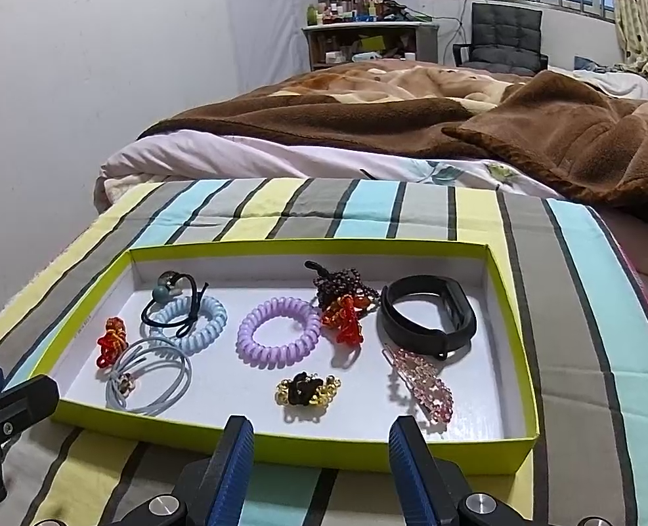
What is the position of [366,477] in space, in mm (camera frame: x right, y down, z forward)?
(20, 98, 168)

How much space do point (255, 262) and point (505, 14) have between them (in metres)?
2.49

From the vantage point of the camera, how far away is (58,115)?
110.8 centimetres

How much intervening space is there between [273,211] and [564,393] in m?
0.30

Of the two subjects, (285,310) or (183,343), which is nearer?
(183,343)

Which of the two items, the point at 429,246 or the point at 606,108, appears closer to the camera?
the point at 429,246

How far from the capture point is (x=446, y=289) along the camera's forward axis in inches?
9.89

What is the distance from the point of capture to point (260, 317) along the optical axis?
25.8cm

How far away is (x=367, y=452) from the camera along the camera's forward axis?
0.509 feet

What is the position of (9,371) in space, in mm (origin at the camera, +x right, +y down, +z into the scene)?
(-253, 75, 243)

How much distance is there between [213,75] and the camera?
5.653ft

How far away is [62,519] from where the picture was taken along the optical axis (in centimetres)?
14.8

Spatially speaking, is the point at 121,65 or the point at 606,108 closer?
the point at 606,108

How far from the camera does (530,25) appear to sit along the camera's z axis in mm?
1857

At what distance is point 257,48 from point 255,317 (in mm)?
2107

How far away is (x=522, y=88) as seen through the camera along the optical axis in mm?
668

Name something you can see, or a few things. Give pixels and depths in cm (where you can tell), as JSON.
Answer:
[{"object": "green-rimmed tray", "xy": [322, 448], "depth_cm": 15.8}, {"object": "black band", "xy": [425, 313]}]

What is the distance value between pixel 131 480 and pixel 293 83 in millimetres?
1051
